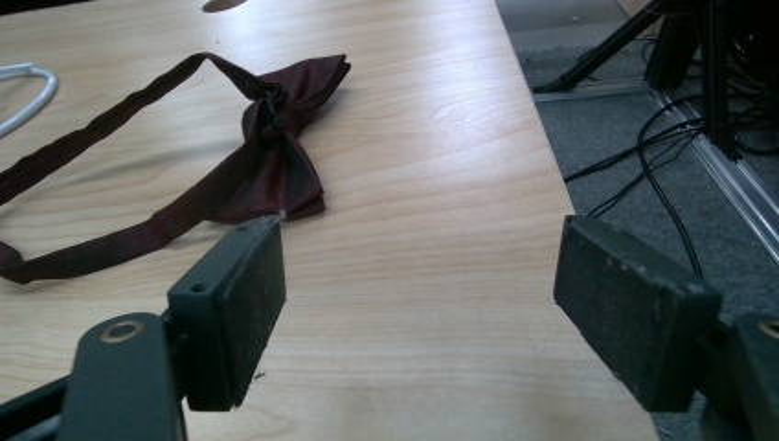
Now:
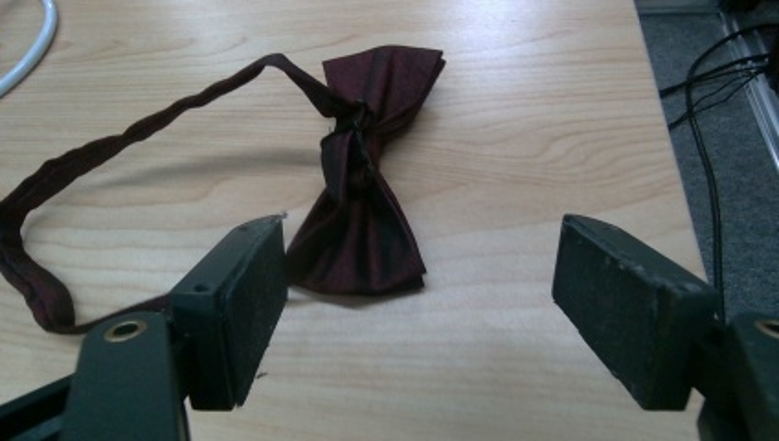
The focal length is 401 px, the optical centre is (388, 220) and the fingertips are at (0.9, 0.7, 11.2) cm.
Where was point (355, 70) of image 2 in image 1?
[280, 77]
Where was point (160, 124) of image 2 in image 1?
[120, 119]
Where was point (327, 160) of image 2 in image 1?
[245, 124]
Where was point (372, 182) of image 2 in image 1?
[281, 134]
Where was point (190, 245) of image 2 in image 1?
[135, 212]
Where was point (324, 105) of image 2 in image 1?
[246, 88]
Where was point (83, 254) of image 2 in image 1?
[42, 230]
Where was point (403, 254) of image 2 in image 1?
[305, 183]
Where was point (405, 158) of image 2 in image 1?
[320, 134]
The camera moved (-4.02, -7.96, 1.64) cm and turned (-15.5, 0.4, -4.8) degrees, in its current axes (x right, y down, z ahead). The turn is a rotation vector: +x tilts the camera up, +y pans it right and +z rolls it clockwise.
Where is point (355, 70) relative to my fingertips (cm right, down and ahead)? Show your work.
In image 1: (280, 77)
Lens distortion: small
Without the rotation = (280, 77) rotated by (15.5, -0.4, 4.8) degrees = (279, -73)
Parallax in y = -73 - 70 = -143 px
Pixels from centre = -73 - 220 = -293 px
Depth = (focal length · move down - pixels from centre · move ahead) / parallax = (401 · (-7.96) - (-293) · 1.64) / (-143) = (-3191.96 - (-480.52)) / (-143) = -2711.44 / (-143) = 19.0 cm
Right of the camera = (x - centre x) · depth / focal length = (355 - 388) · 19.0 / 401 = -1.6 cm
Down from the camera = (y - centre y) · depth / focal length = (70 - 220) · 19.0 / 401 = -7.1 cm
Offset = (right, down, depth) - fingertips = (-1.6, -7.1, 19.0) - (0.9, 0.7, 11.2) = (-2.5, -7.8, 7.8) cm
Between the fingers? no
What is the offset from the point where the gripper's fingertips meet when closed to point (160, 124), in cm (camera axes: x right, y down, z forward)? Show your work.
In image 1: (120, 119)
Lens distortion: small
Without the rotation = (120, 119) rotated by (15.5, -0.4, 4.8) degrees = (98, -36)
Parallax in y = -36 - 124 = -160 px
Pixels from centre = -36 - 220 = -256 px
Depth = (focal length · move down - pixels from centre · move ahead) / parallax = (401 · (-7.96) - (-256) · 1.64) / (-160) = (-3191.96 - (-419.84)) / (-160) = -2772.12 / (-160) = 17.3 cm
Right of the camera = (x - centre x) · depth / focal length = (160 - 388) · 17.3 / 401 = -9.8 cm
Down from the camera = (y - centre y) · depth / focal length = (124 - 220) · 17.3 / 401 = -4.1 cm
Offset = (right, down, depth) - fingertips = (-9.8, -4.1, 17.3) - (0.9, 0.7, 11.2) = (-10.7, -4.8, 6.1) cm
Between the fingers? no
